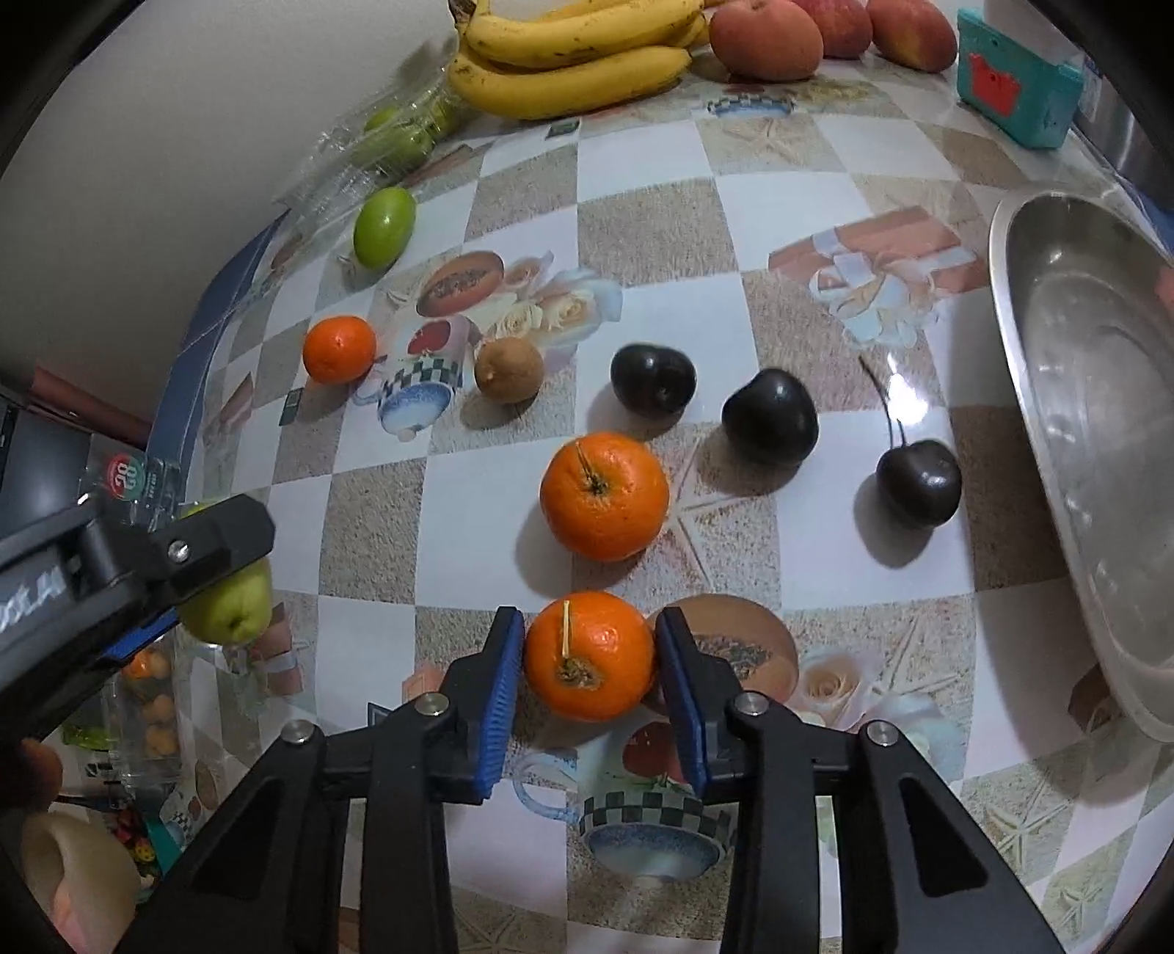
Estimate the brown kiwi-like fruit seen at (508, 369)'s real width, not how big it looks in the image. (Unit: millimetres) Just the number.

26

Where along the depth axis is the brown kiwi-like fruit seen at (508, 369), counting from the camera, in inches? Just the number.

6.0

